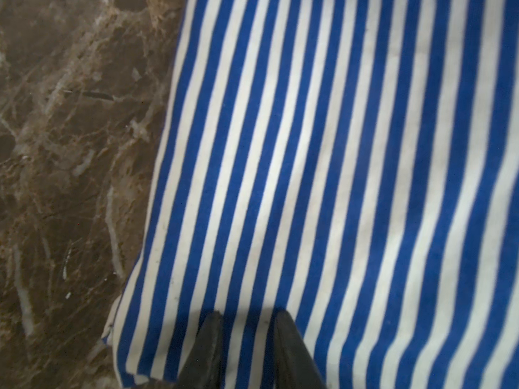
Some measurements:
Is the fingertip distance to the striped cloth located at (373,188) shorter than 130 mm? Answer yes or no.
Yes

